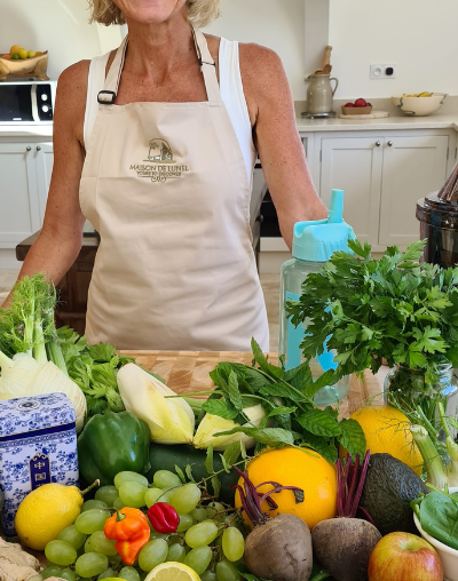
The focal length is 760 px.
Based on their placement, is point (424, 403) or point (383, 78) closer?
point (424, 403)

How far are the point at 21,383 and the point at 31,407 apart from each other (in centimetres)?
20

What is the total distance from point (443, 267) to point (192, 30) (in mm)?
872

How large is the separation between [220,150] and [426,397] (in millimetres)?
901

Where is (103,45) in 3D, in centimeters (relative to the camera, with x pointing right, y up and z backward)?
(-89, 173, -539)

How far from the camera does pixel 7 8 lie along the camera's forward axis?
553 centimetres

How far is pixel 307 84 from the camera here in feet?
18.5

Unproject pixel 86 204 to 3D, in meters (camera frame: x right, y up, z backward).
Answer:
(-0.33, 0.20, -1.75)

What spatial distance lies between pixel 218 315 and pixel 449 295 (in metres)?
0.87

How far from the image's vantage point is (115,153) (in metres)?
1.72

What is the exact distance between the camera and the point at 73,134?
5.83 ft

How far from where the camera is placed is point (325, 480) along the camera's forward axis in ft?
2.92

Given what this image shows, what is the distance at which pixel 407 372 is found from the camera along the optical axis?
1.00m

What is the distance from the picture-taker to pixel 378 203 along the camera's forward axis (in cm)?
517

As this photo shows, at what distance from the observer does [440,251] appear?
124 centimetres

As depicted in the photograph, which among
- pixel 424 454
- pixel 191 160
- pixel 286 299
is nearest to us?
pixel 424 454

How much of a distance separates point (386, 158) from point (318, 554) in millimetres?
4495

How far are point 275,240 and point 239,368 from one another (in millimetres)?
4194

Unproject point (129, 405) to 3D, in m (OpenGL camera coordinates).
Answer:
(-0.14, -0.17, -1.11)

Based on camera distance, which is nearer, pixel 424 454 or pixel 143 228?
pixel 424 454

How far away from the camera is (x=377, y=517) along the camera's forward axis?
0.87 m

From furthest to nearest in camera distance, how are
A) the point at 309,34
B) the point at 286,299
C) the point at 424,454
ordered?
the point at 309,34 > the point at 286,299 > the point at 424,454
